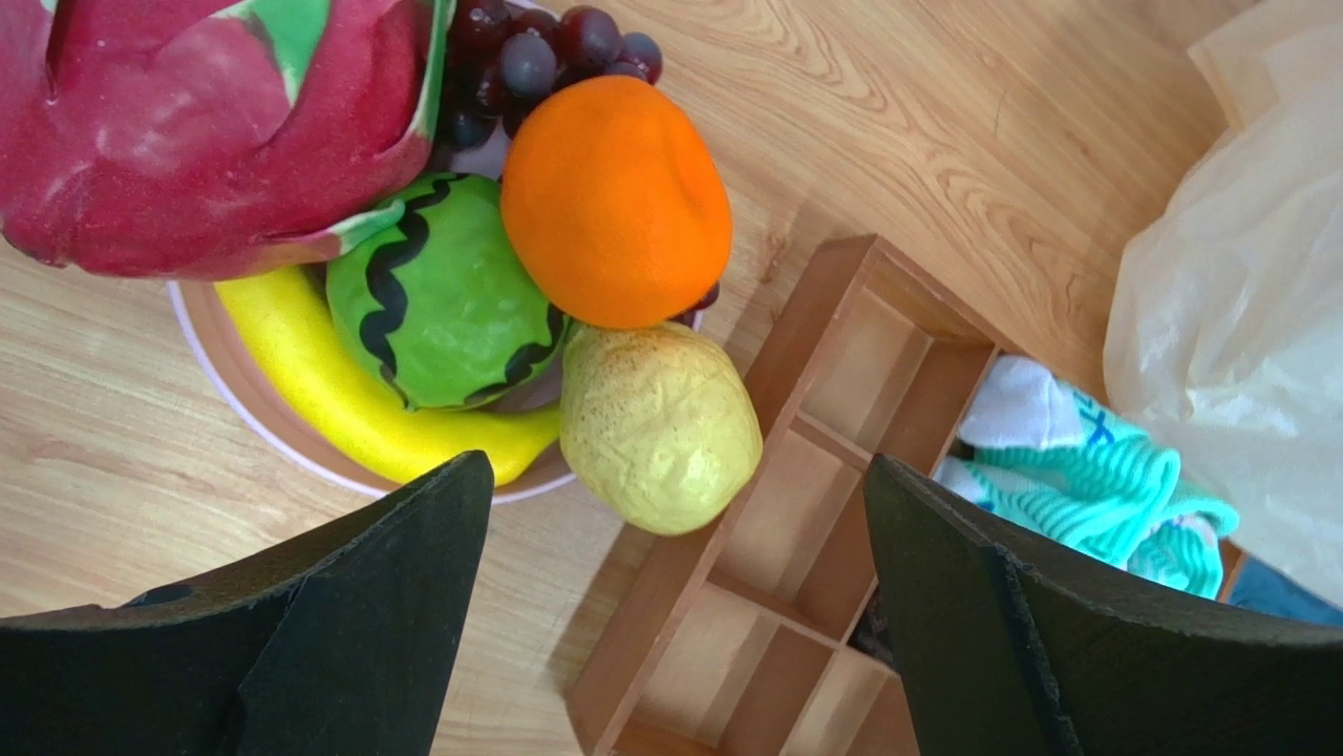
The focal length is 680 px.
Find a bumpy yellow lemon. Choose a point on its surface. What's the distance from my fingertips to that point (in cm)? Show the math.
Where the fingertips would meet: pixel (677, 471), depth ~ 14.9 cm
Bumpy yellow lemon: pixel (660, 425), depth ~ 22.1 cm
Ahead = object depth - fingertip depth = 22.1 - 14.9 = 7.2 cm
Right of the fingertips ~ -0.6 cm
Down from the fingertips ~ -0.6 cm
Total distance = sqrt(ahead**2 + right**2 + down**2) = sqrt(7.2**2 + (-0.6)**2 + (-0.6)**2) = 7.2 cm
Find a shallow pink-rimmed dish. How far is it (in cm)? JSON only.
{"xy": [214, 355], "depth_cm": 23.4}
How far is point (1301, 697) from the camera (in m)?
0.047
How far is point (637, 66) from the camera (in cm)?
24.8
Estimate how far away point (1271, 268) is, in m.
0.310
